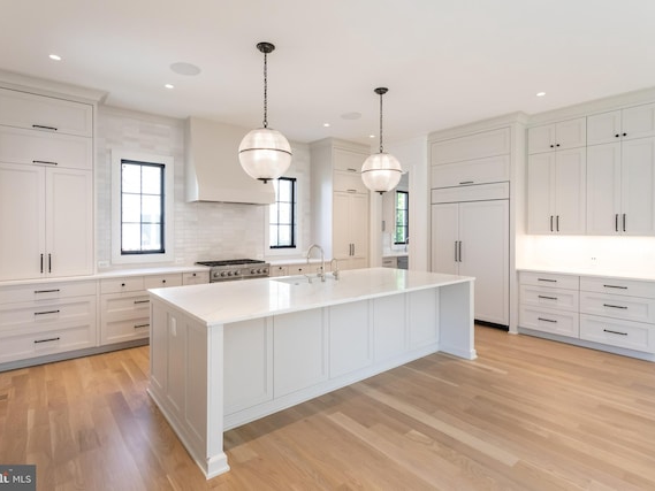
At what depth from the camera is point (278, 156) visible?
275cm

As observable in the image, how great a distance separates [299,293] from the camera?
107 inches

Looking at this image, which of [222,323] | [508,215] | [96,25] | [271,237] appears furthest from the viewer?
[271,237]

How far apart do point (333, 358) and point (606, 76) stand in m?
3.75

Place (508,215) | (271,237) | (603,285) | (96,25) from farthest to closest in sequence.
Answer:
(271,237) → (508,215) → (603,285) → (96,25)

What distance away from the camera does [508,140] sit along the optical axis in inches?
191

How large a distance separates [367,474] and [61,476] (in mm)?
1672

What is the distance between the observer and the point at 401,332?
3.69 metres

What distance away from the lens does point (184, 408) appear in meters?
2.39

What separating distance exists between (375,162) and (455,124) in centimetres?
240

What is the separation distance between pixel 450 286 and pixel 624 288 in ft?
6.09

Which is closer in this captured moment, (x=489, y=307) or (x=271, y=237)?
(x=489, y=307)

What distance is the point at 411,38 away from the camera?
2918 mm

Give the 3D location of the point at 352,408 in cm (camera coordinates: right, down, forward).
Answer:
(19, 123, 281)

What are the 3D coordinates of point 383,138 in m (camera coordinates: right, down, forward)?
(0.91, -1.74, 6.05)

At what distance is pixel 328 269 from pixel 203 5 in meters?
3.94

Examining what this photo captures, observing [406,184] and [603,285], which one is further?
[406,184]

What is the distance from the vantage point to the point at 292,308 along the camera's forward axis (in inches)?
88.7

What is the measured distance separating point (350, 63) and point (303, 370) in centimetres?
268

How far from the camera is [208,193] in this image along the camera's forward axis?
4722 millimetres

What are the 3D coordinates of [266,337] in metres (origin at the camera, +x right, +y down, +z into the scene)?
(-0.43, 0.65, 2.64)

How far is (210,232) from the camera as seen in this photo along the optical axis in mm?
5272
